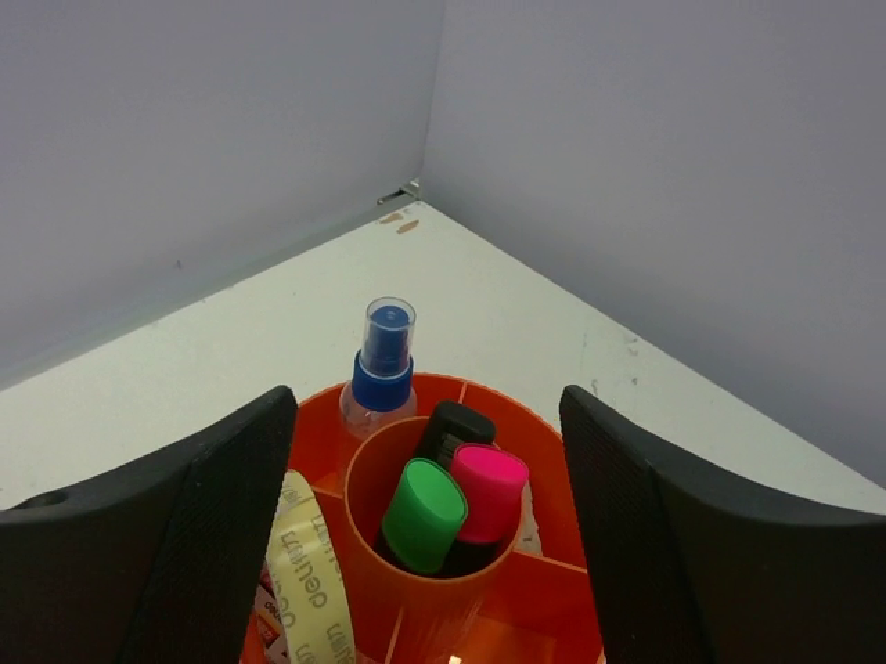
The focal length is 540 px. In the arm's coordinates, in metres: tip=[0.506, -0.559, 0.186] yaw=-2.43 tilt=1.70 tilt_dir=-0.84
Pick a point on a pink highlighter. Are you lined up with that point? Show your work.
Pink highlighter: at (490, 476)
Where the gripper would land if lowered vertically: (410, 488)
Gap right in the image ≈ 0.026 m
Gap up in the image ≈ 0.006 m
Image right, in the arm's axes = (cos(yaw), sin(yaw)) = (cos(-2.43), sin(-2.43)) = (-0.757, -0.653)
Image up, in the arm's axes = (-sin(yaw), cos(yaw)) = (0.653, -0.757)
Move = gap right × image right + gap up × image up = 0.026 × (-0.757, -0.653) + 0.006 × (0.653, -0.757) = (-0.016, -0.022) m
Target = tip + move = (0.506, -0.559) + (-0.016, -0.022) = (0.490, -0.581) m
Distance to move = √((-0.016)² + (-0.022)²) = 0.027 m
Lined up (within 0.02 m)? 0.027 ≥ 0.02, so no
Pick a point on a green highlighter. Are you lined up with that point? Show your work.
Green highlighter: at (425, 515)
Where the gripper would land if lowered vertically: (410, 488)
Gap right in the image ≈ 0.006 m
Gap up in the image ≈ -0.007 m
Image right, in the arm's axes = (cos(yaw), sin(yaw)) = (cos(-2.43), sin(-2.43)) = (-0.757, -0.653)
Image up, in the arm's axes = (-sin(yaw), cos(yaw)) = (0.653, -0.757)
Move = gap right × image right + gap up × image up = 0.006 × (-0.757, -0.653) + (-0.007) × (0.653, -0.757) = (-0.009, 0.001) m
Target = tip + move = (0.506, -0.559) + (-0.009, 0.001) = (0.497, -0.558) m
Distance to move = √((-0.009)² + 0.001²) = 0.009 m
Lined up (within 0.02 m)? 0.009 < 0.02, so yes
